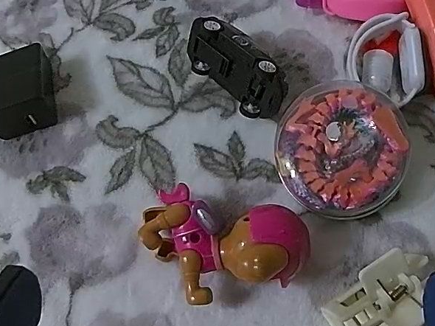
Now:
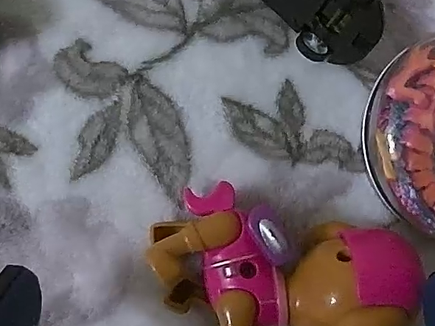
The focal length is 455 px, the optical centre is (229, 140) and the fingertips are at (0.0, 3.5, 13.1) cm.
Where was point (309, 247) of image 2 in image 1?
[234, 222]
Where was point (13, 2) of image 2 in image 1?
[70, 94]
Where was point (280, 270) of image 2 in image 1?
[215, 236]
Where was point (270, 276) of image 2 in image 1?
[208, 240]
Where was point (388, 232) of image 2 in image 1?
[281, 208]
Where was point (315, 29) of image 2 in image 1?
[249, 99]
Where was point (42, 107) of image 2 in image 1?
[89, 154]
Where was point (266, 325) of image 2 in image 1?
[208, 269]
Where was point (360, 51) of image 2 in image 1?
[275, 108]
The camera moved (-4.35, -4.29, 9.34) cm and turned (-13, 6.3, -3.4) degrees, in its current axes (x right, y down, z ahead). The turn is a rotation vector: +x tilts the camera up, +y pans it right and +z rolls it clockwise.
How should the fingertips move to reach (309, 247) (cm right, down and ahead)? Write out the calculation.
In image 1: (234, 222)
Lens distortion: small
With the camera's turn undone = (234, 222) rotated by (13, -6.3, 3.4) degrees = (182, 117)
Disparity in y = 117 − 247 = -130 px
Pixels from centre = 117 − 140 = -23 px
Depth = (focal length × move down − pixels from centre × move ahead) / disparity = (455 × (-4.29) − (-23) × 9.34) / (-130) = (-1951.95 − (-214.82)) / (-130) = -1737.13 / (-130) = 13.4 cm
Right of the camera = (x − centre x) × depth / focal length = (309 − 229) × 13.4 / 455 = 2.4 cm
Down from the camera = (y − centre y) × depth / focal length = (247 − 140) × 13.4 / 455 = 3.2 cm
From the fingertips = (right, down, depth) − fingertips = (2.4, 3.2, 13.4) − (0.0, 3.5, 13.1) = (2.4, -0.3, 0.3) cm
Between the fingers? maybe
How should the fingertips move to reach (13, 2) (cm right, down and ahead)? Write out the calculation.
In image 1: (70, 94)
Lens distortion: too large to triangulate
Depth ≈ 15.7 cm
Right of the camera ≈ -8.4 cm
Down from the camera ≈ -5.4 cm
From the fingertips = (right, down, depth) − fingertips = (-8.4, -5.4, 15.7) − (0.0, 3.5, 13.1) = (-8.4, -8.9, 2.6) cm
Between the fingers? no
